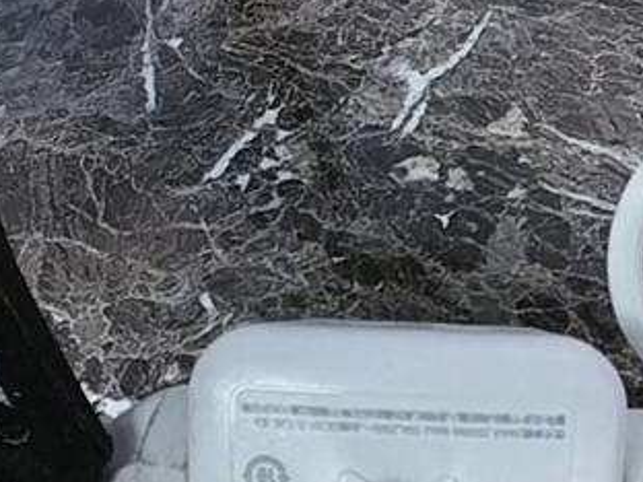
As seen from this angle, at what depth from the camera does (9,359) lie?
0.320 feet

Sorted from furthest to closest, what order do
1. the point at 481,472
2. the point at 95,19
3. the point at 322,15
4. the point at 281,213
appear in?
the point at 95,19 > the point at 322,15 > the point at 281,213 > the point at 481,472

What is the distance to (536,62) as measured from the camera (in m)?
0.247

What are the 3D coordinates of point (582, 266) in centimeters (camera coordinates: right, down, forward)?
(7.7, 0.7, 20.0)

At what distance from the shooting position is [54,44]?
349 mm

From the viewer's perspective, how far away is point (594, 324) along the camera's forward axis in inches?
7.46

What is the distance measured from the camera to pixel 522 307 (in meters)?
0.199

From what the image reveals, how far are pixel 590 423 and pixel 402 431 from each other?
23 millimetres

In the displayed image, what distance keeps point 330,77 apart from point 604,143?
0.354 ft

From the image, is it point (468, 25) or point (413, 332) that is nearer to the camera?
point (413, 332)

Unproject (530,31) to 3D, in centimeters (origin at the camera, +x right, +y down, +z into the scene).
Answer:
(7.8, -8.2, 25.6)

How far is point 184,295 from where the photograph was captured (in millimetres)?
236

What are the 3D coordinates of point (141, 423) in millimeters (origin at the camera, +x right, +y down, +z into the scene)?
(-27, 26, 101)

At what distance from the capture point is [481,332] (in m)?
0.086

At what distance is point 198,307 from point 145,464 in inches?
5.47

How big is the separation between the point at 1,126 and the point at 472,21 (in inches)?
8.91

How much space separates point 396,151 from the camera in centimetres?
24.2

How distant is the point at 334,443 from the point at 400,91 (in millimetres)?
194

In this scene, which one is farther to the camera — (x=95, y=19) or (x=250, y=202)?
(x=95, y=19)

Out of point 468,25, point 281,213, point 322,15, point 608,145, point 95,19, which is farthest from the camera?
point 95,19

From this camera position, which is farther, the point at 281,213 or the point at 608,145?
the point at 281,213

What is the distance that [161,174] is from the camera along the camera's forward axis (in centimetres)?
27.0

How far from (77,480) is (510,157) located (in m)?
0.175
